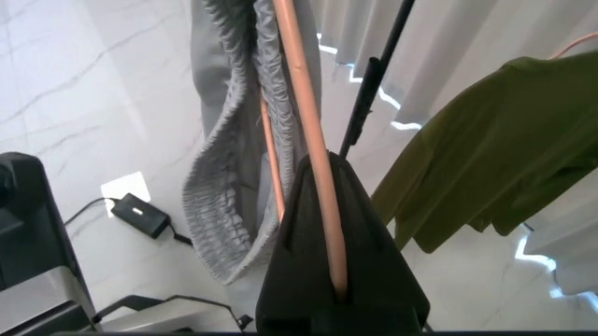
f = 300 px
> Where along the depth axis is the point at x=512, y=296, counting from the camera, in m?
about 1.138 m
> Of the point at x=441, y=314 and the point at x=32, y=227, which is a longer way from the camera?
the point at x=441, y=314
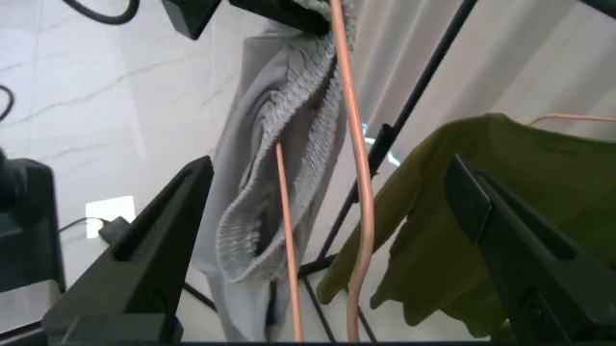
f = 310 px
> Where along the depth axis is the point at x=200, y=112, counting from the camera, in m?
about 1.709 m
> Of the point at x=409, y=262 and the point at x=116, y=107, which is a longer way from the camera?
the point at x=116, y=107
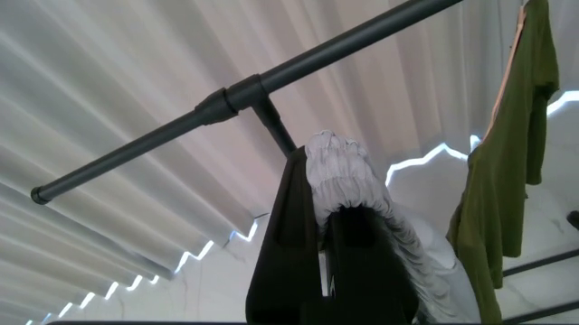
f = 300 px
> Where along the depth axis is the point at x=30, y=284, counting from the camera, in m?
about 1.649 m
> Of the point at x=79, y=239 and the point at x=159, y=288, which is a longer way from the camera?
the point at x=159, y=288
